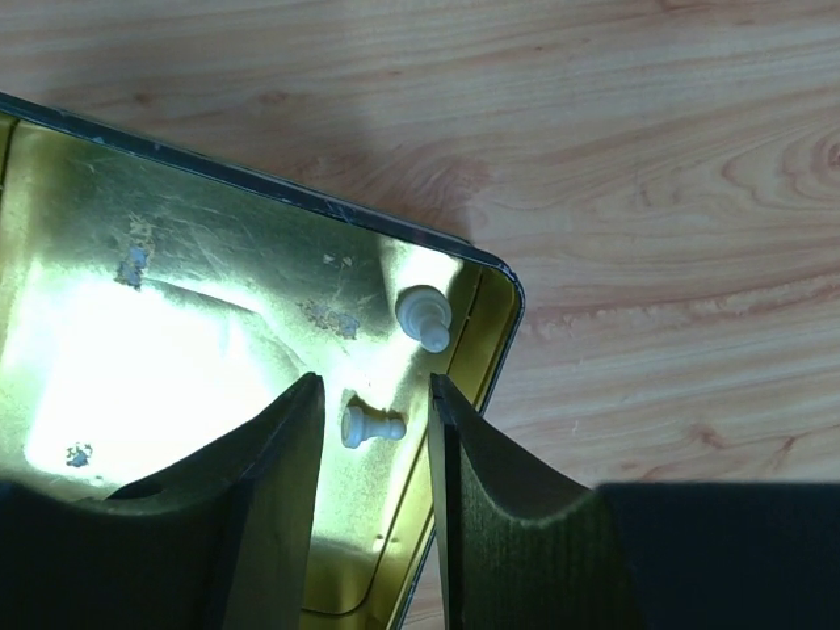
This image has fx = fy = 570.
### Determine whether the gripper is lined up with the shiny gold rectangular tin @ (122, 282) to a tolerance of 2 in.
Nope.

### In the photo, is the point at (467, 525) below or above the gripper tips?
Below.

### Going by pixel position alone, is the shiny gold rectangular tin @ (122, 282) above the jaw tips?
Yep.

